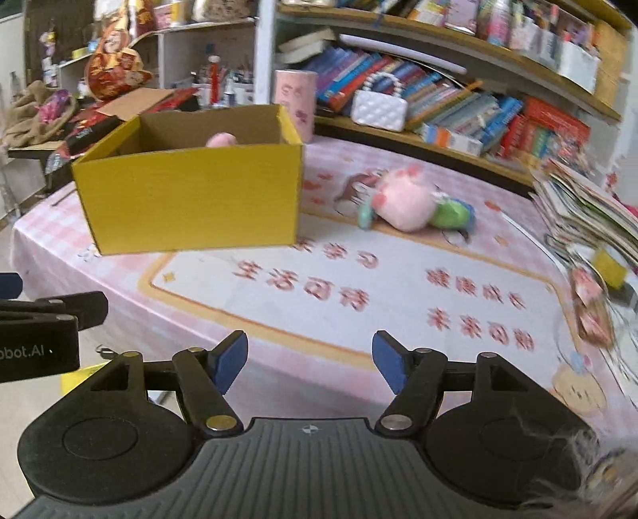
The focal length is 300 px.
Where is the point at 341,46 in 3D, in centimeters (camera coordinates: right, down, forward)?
(8.4, -55.7, 60.7)

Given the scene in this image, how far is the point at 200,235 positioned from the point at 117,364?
0.24 meters

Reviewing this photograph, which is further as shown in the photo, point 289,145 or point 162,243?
point 162,243

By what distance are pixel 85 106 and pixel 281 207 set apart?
114.4 centimetres

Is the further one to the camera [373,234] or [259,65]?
[259,65]

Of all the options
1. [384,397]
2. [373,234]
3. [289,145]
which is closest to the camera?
[384,397]

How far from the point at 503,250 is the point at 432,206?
0.504ft

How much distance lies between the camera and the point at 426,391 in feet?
0.22

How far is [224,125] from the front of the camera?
0.41 meters

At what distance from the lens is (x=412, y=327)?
0.859 ft

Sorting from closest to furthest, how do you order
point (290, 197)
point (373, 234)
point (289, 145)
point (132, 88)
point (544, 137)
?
point (289, 145), point (290, 197), point (373, 234), point (544, 137), point (132, 88)

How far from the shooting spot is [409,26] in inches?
18.73

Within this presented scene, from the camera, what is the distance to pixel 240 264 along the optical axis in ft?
1.00

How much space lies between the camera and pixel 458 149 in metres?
0.61

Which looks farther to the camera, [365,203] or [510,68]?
[510,68]

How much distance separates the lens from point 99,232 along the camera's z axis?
270 mm

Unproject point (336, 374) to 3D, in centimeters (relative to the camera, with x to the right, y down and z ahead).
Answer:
(2.1, 8.5, 22.1)

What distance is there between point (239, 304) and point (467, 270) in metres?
0.27

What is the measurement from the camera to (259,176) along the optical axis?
0.27 meters

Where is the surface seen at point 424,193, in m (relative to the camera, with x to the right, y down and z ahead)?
(0.141, -0.087, 0.338)

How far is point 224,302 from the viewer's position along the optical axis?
0.868 ft

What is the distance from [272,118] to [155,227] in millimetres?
254
